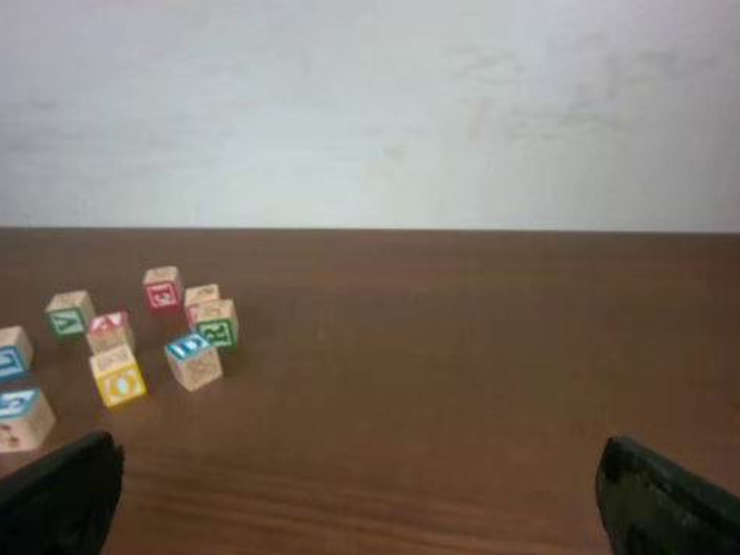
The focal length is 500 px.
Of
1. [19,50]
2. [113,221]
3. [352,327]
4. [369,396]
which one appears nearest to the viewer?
[369,396]

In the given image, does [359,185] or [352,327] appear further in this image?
[359,185]

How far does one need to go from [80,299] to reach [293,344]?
0.694 feet

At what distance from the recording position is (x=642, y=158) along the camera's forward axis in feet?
1.839

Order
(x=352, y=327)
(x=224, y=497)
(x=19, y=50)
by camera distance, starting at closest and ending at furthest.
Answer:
(x=224, y=497) < (x=352, y=327) < (x=19, y=50)

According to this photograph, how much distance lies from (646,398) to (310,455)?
0.784 feet

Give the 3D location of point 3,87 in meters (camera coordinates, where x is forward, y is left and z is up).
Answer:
(0.629, 0.476, 0.248)

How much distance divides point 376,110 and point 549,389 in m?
0.366

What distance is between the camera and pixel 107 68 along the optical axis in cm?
59.9

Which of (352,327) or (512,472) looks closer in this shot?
(512,472)

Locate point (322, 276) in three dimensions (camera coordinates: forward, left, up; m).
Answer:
(0.545, 0.052, 0.001)

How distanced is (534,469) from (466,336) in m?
0.142

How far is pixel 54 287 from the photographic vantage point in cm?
55.8

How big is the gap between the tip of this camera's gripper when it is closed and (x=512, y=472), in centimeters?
24.7

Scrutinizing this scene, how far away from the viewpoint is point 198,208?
0.674 meters

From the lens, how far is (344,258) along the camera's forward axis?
1.907 ft

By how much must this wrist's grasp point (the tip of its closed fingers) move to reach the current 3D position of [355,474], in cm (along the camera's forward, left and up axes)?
(21.7, 0.7, -8.8)

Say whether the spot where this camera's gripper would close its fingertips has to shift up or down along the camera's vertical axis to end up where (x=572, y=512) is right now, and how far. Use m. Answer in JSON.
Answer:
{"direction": "down", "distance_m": 0.097}

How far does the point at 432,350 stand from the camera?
0.421m

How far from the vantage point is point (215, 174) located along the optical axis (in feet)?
2.118

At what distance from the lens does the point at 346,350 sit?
42.7 cm

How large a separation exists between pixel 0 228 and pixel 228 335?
0.548 m

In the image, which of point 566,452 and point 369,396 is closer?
point 566,452

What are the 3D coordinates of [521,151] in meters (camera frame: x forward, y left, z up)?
(0.577, -0.174, 0.144)

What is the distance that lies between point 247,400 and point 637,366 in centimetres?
30.1

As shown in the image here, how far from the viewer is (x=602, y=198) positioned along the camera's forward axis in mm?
589

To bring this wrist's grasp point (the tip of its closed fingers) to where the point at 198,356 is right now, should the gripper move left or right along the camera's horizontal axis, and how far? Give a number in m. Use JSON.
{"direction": "left", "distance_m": 0.130}
